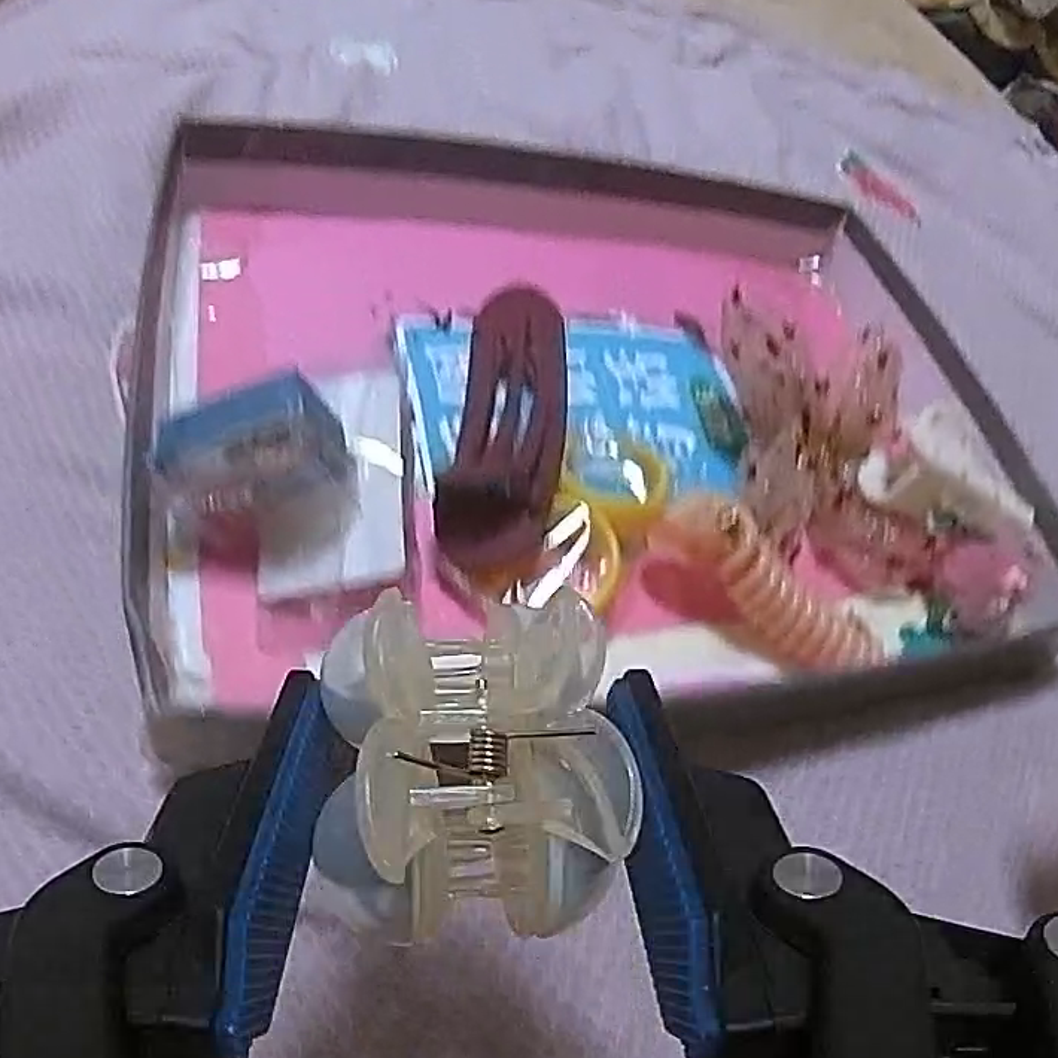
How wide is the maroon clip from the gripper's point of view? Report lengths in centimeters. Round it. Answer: about 3 centimetres
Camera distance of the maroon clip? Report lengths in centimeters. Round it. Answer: about 24 centimetres
